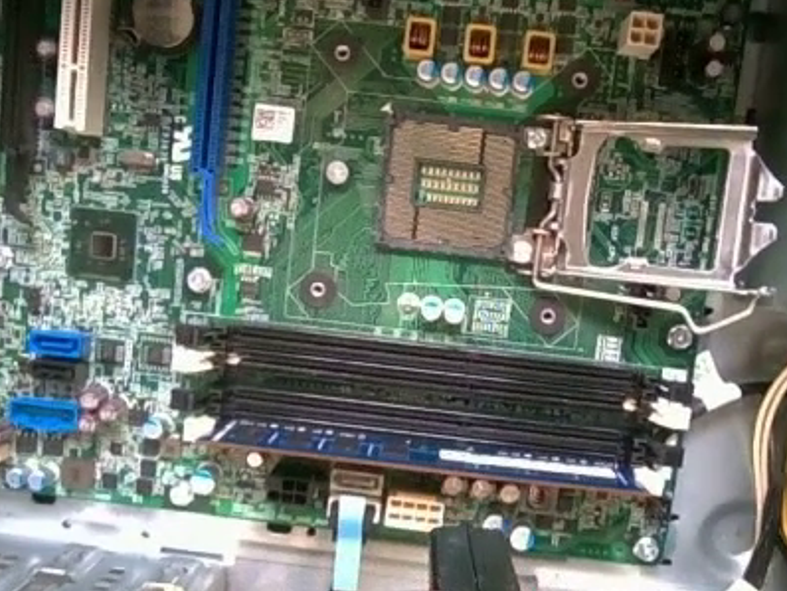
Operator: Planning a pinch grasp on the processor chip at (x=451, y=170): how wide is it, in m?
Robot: 0.040 m
